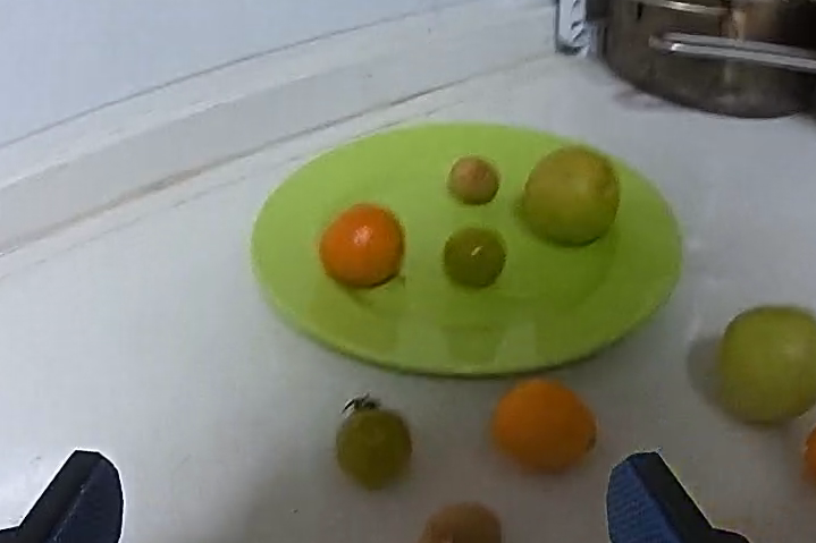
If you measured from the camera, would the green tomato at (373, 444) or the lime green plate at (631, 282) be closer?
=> green tomato
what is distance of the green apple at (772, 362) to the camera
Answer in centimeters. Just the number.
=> 23.0
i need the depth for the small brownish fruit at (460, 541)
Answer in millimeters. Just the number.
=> 203
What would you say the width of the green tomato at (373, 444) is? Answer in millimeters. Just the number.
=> 28
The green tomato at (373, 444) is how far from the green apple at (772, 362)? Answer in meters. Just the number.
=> 0.153
